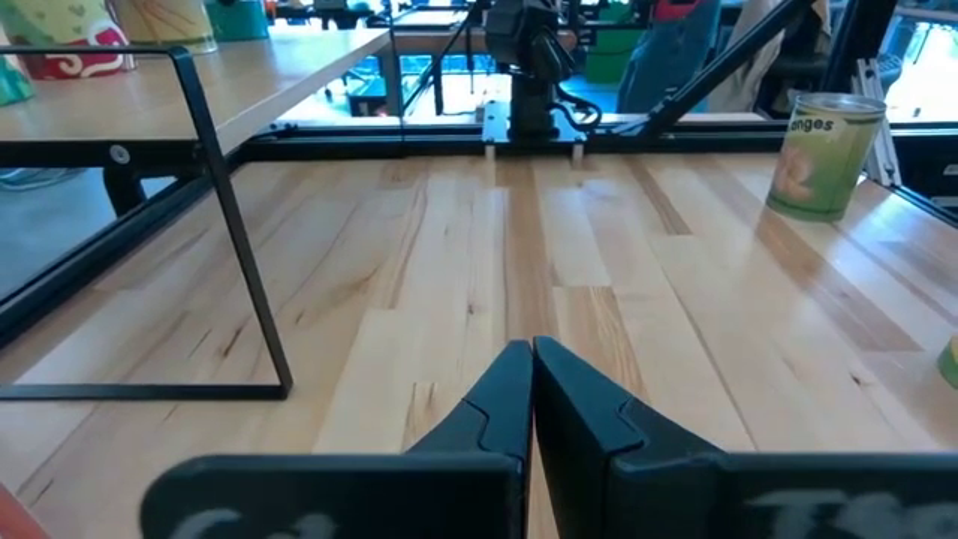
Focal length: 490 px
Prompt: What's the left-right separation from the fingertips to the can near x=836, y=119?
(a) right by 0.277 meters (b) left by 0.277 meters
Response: (a) right by 0.277 meters

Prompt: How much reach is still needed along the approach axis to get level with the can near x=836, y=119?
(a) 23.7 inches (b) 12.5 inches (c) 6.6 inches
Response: (b) 12.5 inches

